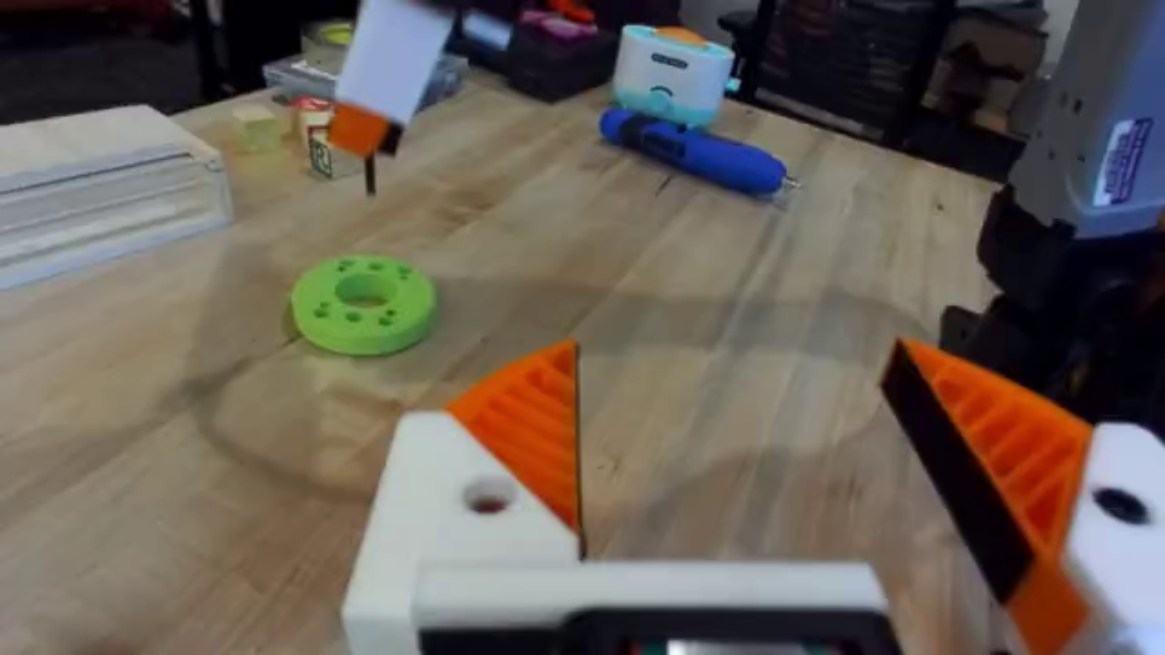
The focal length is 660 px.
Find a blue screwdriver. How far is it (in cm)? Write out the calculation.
Location: (721, 161)
Opposite edges: (602, 120), (785, 181)
Apparent span = √((785 - 602)² + (181 - 120)²) = 193 px
Physical span ≈ 20.4 cm
Distance = focal length · physical span / apparent span = 660 · 20.4 / 193 = 69.8 cm
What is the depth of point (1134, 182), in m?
0.34
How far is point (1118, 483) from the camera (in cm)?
14.2
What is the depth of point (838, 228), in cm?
66.0
